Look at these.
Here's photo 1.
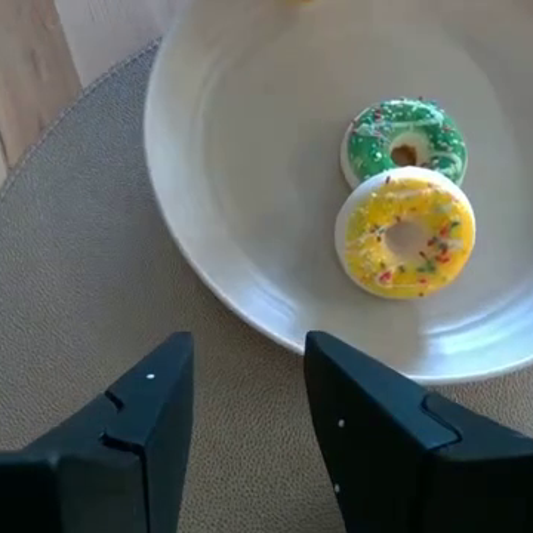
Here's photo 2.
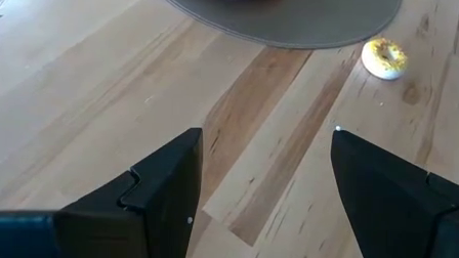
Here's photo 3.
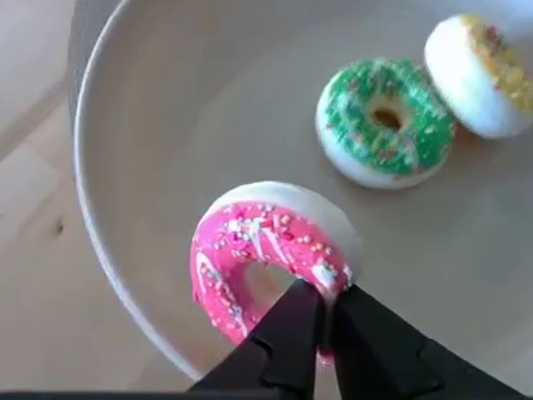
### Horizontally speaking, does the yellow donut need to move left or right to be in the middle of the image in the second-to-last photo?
Left.

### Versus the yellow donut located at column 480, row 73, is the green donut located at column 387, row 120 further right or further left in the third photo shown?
Left.

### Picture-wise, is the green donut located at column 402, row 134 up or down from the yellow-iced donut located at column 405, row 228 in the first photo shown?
Up.

